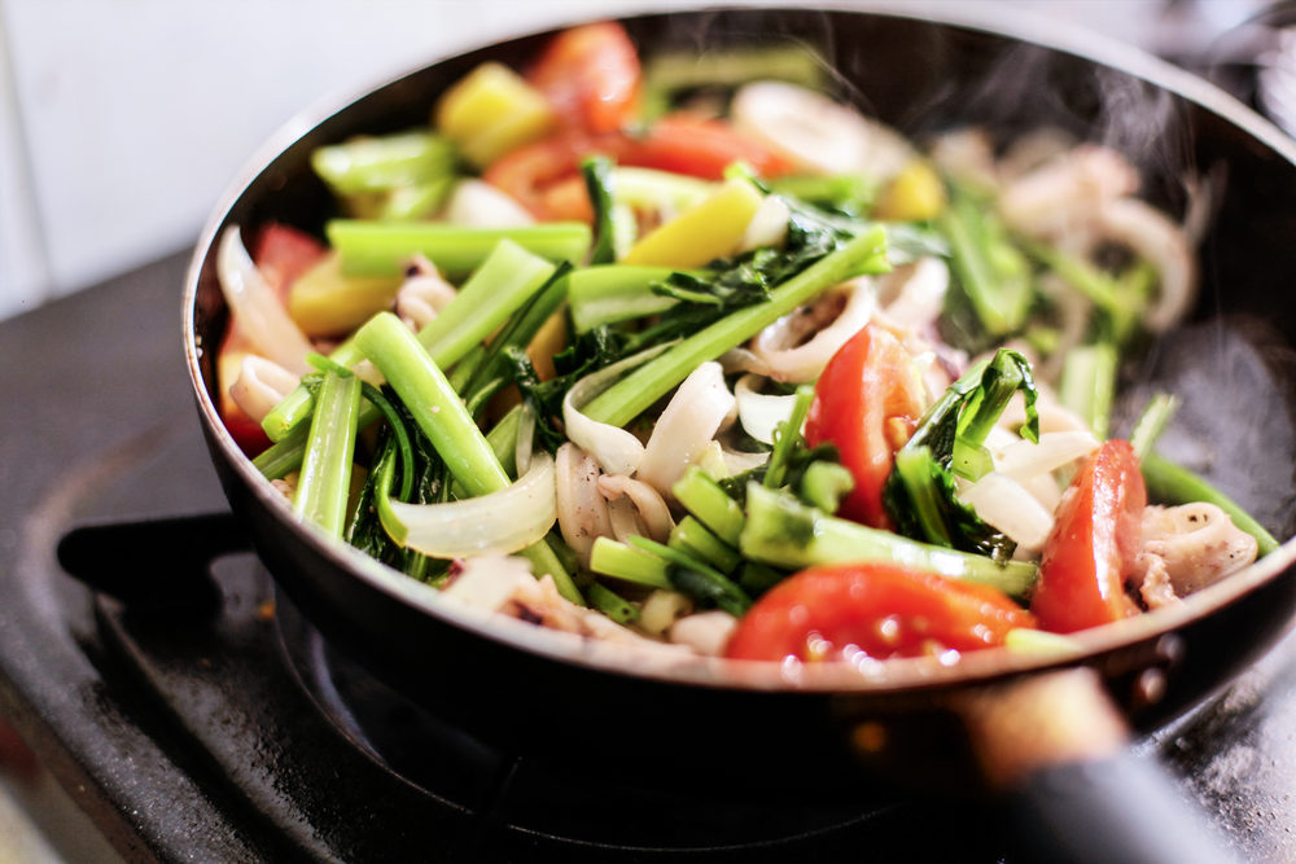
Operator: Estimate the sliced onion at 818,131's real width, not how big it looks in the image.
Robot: Somewhere near 23 millimeters.
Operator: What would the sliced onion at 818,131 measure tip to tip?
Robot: I'd guess 57 millimeters.
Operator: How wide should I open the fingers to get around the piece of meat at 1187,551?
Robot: My estimate is 19 millimeters.
